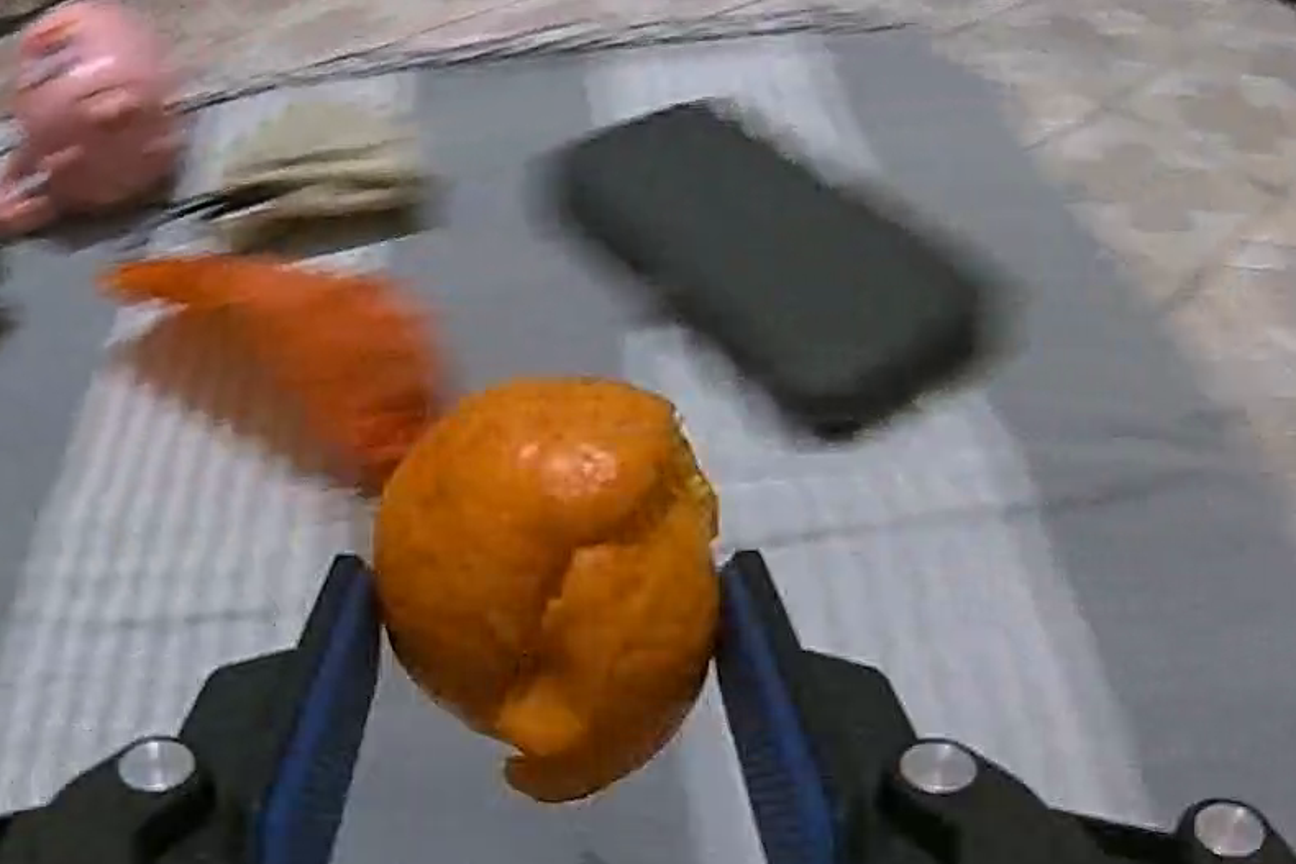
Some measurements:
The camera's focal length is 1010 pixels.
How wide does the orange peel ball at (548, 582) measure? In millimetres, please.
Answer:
The physical width of the orange peel ball at (548, 582) comes out to 38 millimetres.
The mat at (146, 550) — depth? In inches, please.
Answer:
Looking through the camera, the mat at (146, 550) is about 10.0 inches away.
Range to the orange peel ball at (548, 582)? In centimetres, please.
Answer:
From the lens, the orange peel ball at (548, 582) is about 10.4 centimetres away.
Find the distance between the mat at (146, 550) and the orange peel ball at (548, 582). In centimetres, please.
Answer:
The vector from the mat at (146, 550) to the orange peel ball at (548, 582) has a length of 18.9 centimetres.
